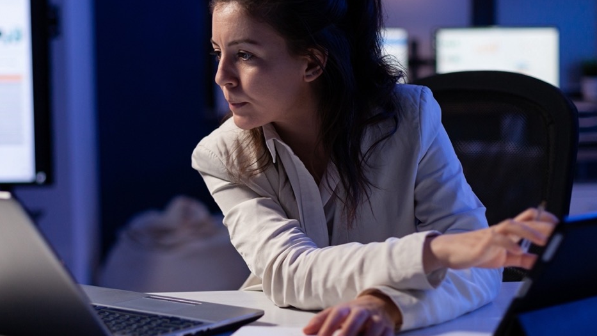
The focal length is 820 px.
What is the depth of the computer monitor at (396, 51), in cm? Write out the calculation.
Edges: (401, 28), (404, 81)
Real size ≈ 26.2 cm
Size in pixels = √((404 - 401)² + (81 - 28)²) = 53 px
Distance = focal length · real size / size in pixels = 820 · 26.2 / 53 = 405.4 cm
